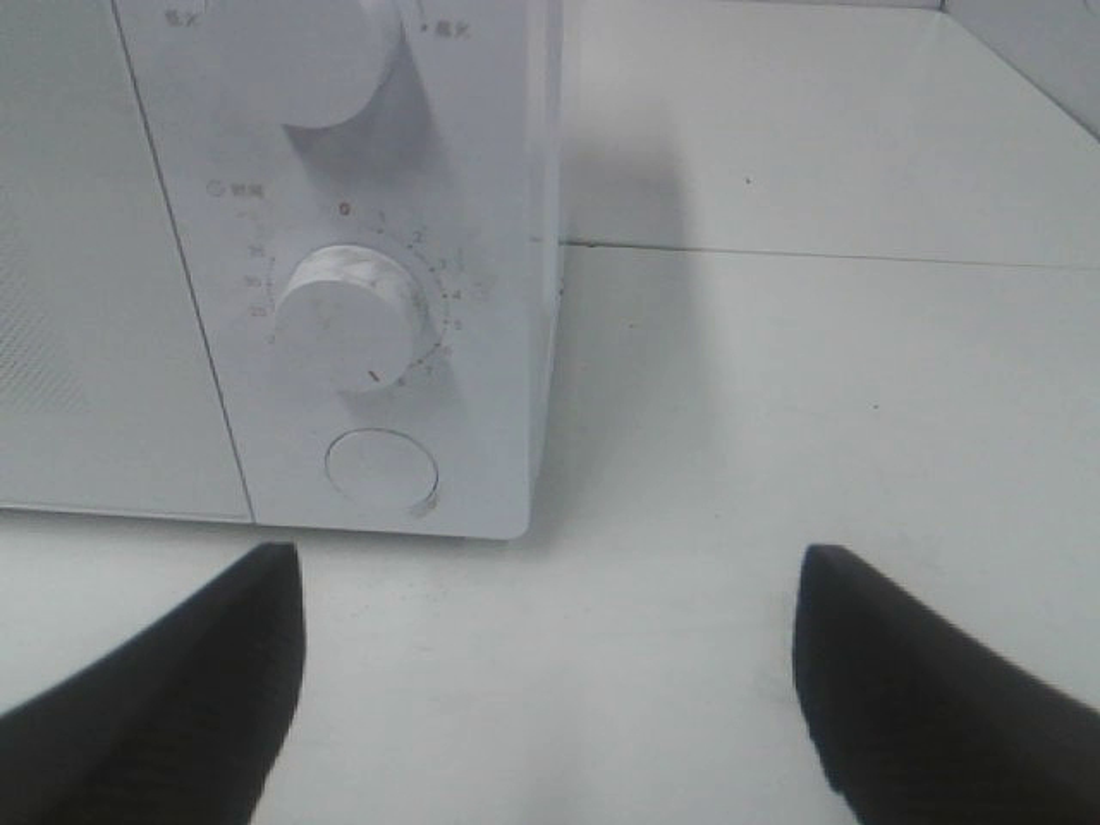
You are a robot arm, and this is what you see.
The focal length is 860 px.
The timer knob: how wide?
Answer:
About 37 mm.
